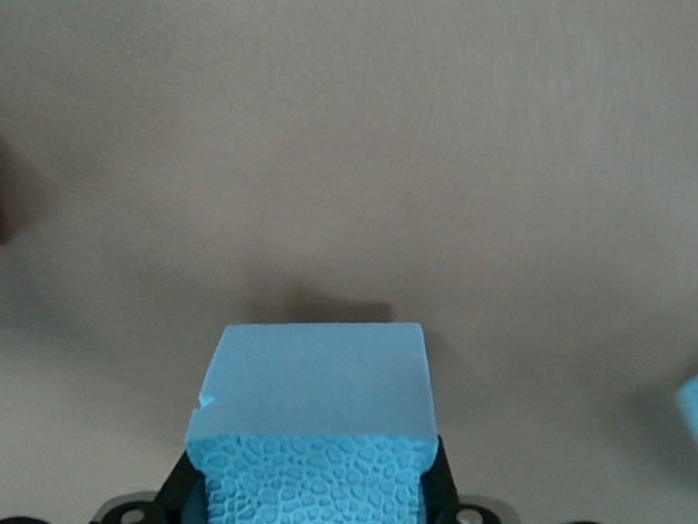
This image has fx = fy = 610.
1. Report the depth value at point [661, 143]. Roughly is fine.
Around 7 inches.
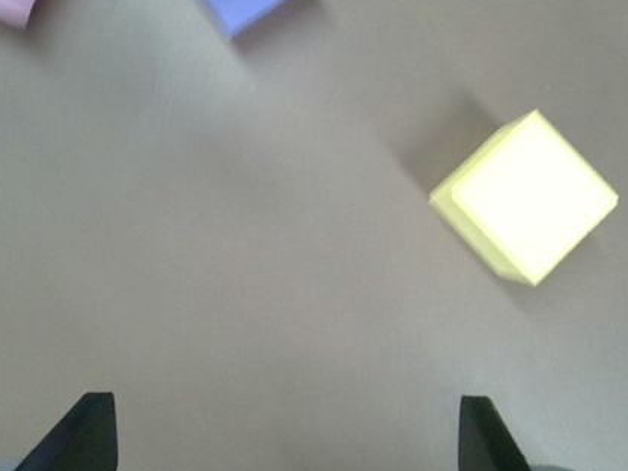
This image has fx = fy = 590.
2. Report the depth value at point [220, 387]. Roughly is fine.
Around 14 inches.
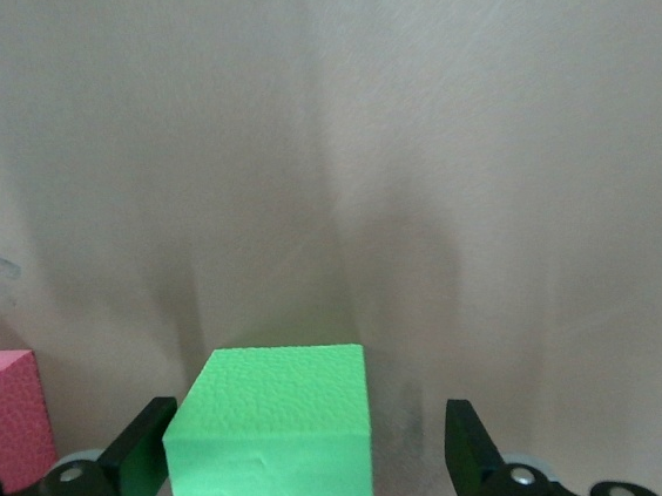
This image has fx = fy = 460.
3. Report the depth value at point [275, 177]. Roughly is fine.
Around 7 inches.
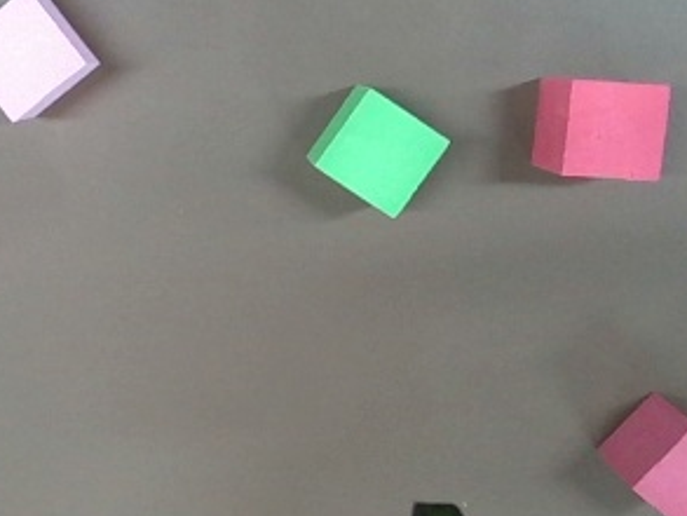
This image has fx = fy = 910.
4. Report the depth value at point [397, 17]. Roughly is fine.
Around 24 inches.
